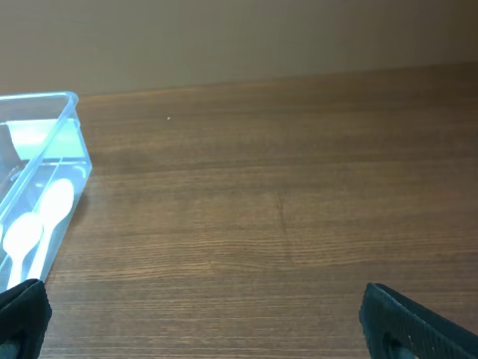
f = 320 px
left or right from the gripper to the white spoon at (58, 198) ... left
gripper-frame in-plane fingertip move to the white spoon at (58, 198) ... 0.164 m to the left; 0.098 m down
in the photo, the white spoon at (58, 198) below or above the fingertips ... above
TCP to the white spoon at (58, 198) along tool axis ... 0.244 m
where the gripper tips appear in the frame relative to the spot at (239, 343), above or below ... above
